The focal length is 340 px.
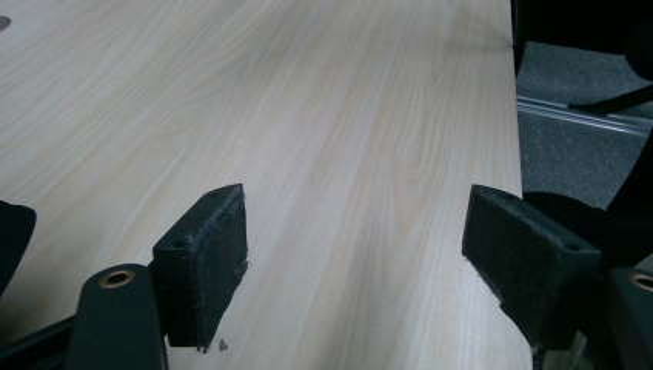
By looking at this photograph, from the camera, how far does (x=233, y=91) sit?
0.904 feet

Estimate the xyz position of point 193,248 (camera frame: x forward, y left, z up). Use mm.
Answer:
(68, 27, -13)

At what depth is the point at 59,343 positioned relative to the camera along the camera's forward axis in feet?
0.194

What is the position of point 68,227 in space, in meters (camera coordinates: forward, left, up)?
(0.198, 0.154, -0.025)

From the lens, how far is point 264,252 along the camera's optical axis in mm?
189

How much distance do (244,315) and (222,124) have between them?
14.5cm

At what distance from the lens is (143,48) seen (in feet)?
1.033

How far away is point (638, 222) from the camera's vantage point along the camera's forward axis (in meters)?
0.280

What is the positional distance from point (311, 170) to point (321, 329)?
0.102m

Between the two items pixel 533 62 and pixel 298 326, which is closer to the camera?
pixel 298 326

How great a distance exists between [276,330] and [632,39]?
402mm

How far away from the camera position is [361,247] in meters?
0.191

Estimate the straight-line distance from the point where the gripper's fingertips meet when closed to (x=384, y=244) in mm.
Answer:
86

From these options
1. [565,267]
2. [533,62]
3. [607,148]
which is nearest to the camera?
[565,267]

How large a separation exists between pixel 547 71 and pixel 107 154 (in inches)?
65.44

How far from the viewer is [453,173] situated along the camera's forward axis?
0.225 metres

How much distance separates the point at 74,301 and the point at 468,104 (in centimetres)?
29.2

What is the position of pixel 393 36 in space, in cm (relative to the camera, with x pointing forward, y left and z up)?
(33.1, -6.6, 14.8)

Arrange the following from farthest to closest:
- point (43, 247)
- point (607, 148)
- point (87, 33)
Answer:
point (607, 148)
point (87, 33)
point (43, 247)

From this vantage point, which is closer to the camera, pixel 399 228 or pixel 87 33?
pixel 399 228

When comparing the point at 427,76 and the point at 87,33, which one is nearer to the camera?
the point at 427,76

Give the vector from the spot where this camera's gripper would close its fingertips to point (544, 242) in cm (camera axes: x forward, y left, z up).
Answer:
(-4.4, -3.6, -0.5)

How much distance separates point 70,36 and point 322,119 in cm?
27.9

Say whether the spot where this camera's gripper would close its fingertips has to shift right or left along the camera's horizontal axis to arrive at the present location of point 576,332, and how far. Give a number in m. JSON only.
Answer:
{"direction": "right", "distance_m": 0.042}

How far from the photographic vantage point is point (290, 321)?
0.166m

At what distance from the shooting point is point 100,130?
248 mm

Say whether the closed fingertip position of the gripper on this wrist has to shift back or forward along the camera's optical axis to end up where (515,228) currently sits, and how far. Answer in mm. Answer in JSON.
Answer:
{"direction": "back", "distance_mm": 35}
